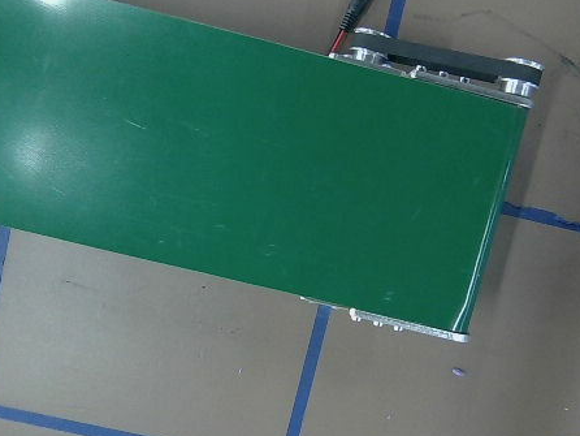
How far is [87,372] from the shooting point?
0.460m

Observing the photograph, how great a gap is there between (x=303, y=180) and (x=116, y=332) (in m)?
0.194

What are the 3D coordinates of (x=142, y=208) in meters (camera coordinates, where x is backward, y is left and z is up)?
(-0.376, 0.091, 0.006)

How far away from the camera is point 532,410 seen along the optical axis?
45.7cm

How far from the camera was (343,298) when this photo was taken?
38.1 centimetres

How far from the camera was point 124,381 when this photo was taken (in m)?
0.460

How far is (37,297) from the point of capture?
0.455m

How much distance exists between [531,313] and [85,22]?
0.369m

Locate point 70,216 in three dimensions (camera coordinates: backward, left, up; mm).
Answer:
(-377, 134, 1)

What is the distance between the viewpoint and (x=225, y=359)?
457 millimetres

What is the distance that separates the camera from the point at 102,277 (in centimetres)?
45.2

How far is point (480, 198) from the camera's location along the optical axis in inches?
14.74

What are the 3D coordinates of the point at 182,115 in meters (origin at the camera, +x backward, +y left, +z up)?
(-0.372, 0.065, 0.062)

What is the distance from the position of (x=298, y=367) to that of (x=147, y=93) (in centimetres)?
22.8

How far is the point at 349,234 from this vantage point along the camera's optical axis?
377 millimetres

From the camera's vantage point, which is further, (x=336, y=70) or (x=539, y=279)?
(x=539, y=279)

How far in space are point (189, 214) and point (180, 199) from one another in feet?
0.034

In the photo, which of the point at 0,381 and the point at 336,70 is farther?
the point at 0,381

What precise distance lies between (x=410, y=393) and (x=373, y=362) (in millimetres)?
38

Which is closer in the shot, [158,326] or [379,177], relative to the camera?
[379,177]

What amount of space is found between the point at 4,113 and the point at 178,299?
0.172m
